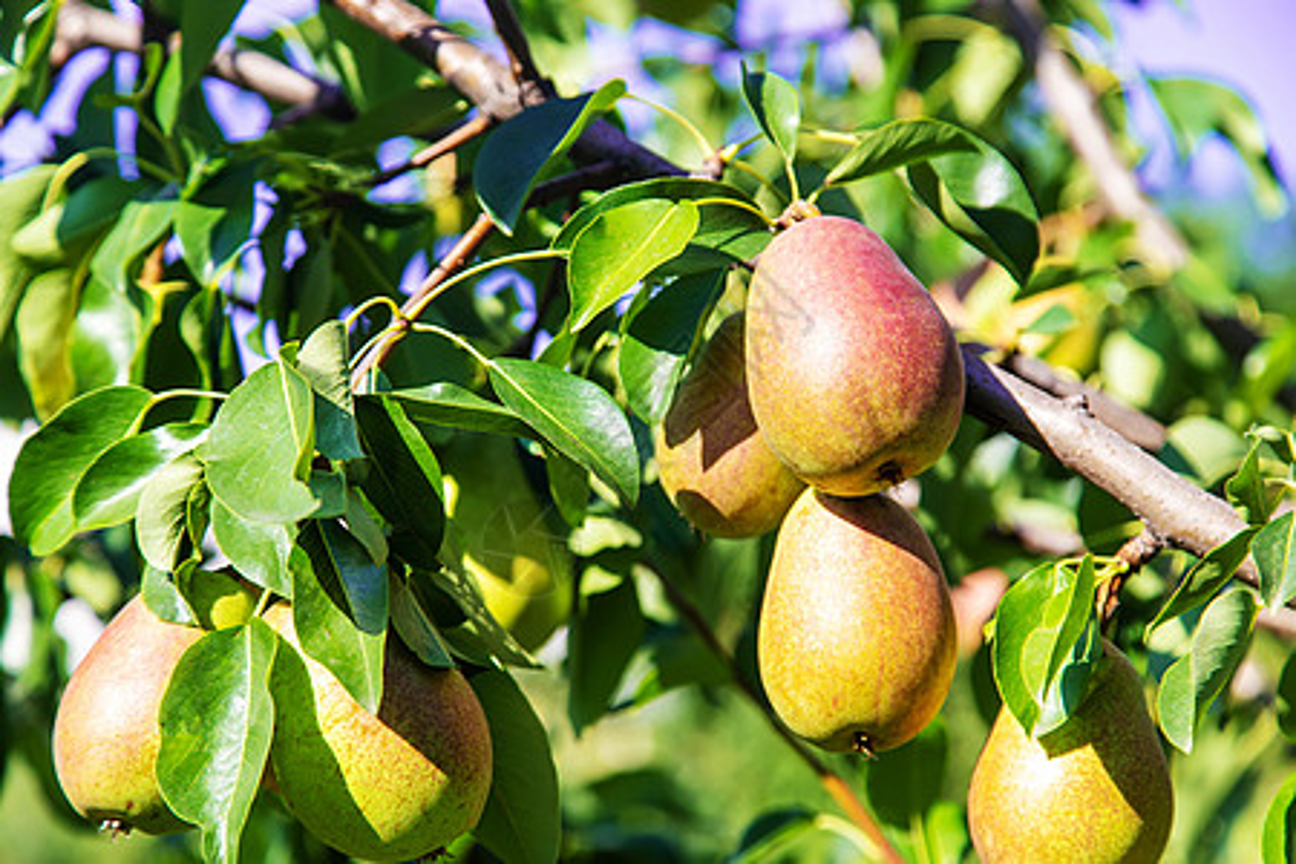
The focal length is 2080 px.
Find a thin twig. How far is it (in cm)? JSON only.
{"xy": [436, 148], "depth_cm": 75.0}
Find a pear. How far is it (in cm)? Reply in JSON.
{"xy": [848, 361], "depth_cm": 62.2}
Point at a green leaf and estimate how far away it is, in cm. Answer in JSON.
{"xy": [712, 220], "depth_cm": 66.9}
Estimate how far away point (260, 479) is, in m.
0.565
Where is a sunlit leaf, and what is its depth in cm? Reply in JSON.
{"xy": [338, 617], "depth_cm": 59.5}
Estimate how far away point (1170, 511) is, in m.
0.661
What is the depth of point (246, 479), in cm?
56.6
